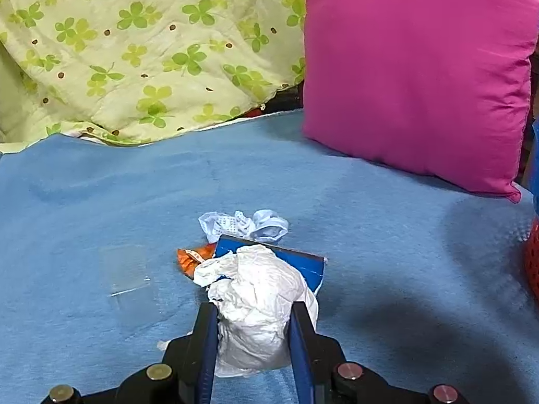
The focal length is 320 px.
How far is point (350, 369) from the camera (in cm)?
7.8
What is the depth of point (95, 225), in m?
0.416
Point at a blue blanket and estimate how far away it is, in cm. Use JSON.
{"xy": [424, 296], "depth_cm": 24.8}
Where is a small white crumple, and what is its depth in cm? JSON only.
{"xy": [259, 289], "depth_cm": 11.2}
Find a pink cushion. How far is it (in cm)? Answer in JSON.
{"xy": [421, 33], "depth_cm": 28.4}
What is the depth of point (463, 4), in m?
0.234
